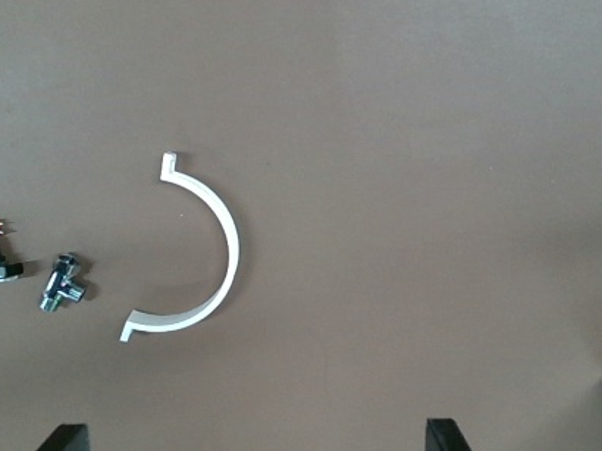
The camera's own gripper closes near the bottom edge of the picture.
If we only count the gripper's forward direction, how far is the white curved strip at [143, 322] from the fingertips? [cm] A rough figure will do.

Close to 40 centimeters.

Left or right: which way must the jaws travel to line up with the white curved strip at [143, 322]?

Left.

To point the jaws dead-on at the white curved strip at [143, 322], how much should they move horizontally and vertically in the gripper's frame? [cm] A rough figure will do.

Shift 14 centimeters to the left and 8 centimeters down.

